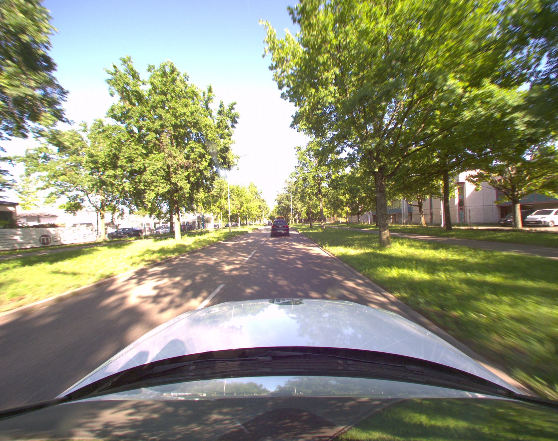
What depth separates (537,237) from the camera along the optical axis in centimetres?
983

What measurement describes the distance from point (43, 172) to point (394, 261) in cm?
2450

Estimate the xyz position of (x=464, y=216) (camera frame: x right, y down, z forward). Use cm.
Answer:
(2695, -44, 3105)

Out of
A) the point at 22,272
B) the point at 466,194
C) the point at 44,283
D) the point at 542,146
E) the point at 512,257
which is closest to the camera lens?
the point at 44,283

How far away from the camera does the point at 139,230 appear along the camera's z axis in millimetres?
29956

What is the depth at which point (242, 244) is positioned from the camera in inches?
550

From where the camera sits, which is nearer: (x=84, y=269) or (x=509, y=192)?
(x=84, y=269)

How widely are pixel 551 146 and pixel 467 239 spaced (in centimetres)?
930

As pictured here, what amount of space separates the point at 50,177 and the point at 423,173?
96.6 ft

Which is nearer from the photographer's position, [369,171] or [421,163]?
[369,171]

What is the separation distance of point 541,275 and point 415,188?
16.1m

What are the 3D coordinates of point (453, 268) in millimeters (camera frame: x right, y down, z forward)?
(4350, 1252, 5341)

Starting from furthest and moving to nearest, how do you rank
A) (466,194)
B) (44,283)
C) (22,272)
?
(466,194), (22,272), (44,283)

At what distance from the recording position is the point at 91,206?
63.7ft

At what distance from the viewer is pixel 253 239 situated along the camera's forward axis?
1810cm

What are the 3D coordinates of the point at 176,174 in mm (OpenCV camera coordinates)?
(-6793, -2830, 13303)

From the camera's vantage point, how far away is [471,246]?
8795 mm

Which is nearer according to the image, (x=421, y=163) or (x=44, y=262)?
(x=44, y=262)

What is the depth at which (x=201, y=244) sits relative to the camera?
1385 cm

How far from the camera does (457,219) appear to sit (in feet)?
103

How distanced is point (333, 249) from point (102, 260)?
32.2ft

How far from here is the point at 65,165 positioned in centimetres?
1654

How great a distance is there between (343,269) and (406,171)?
12614 millimetres
